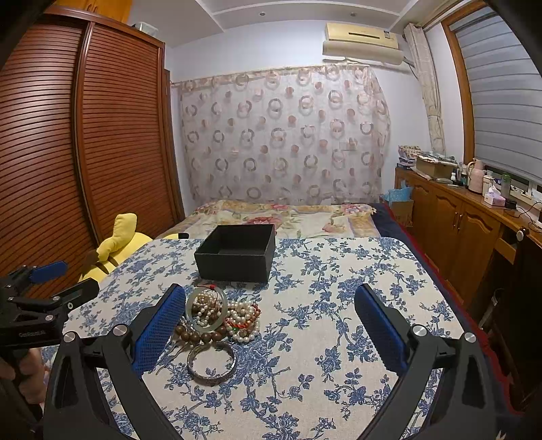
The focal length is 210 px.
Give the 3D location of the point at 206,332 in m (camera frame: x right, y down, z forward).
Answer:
(-0.085, 0.140, 0.246)

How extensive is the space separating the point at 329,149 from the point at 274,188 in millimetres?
733

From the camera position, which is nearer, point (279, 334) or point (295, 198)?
point (279, 334)

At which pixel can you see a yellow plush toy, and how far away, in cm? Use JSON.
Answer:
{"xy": [115, 248], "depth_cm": 61.8}

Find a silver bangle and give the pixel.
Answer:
(211, 366)

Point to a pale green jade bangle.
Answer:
(206,310)

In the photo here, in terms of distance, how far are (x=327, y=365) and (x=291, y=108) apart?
220.2 cm

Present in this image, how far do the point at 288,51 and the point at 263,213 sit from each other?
1816 mm

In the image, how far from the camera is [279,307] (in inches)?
11.73

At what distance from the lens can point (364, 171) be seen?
2.00 m

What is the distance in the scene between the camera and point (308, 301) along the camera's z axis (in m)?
0.30

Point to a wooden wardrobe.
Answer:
(85, 135)

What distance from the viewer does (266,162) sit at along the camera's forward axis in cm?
215.5

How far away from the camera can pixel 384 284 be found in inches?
12.22

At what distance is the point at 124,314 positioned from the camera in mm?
277

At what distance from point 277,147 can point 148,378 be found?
7.145 feet

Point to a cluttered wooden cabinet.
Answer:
[457, 216]

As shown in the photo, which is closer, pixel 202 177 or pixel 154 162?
pixel 154 162

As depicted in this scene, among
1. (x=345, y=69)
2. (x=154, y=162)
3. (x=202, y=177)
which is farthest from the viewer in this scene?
(x=202, y=177)

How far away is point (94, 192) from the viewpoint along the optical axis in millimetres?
712

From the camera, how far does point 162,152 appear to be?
124.9 centimetres

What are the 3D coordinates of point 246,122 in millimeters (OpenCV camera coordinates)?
(-253, -1127, 2008)
